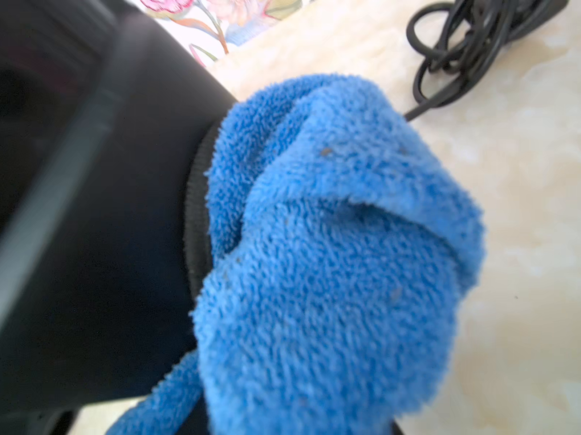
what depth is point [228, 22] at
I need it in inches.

It's roughly 17.0in from the lens.

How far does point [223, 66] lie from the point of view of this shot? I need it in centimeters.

It's roughly 43.7cm from the lens.

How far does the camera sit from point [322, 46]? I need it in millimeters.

300mm from the camera.

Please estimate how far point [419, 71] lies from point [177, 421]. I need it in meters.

I'd say 0.253m.

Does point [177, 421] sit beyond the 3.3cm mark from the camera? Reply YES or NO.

YES

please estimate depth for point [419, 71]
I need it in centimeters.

Maybe 20.3cm.

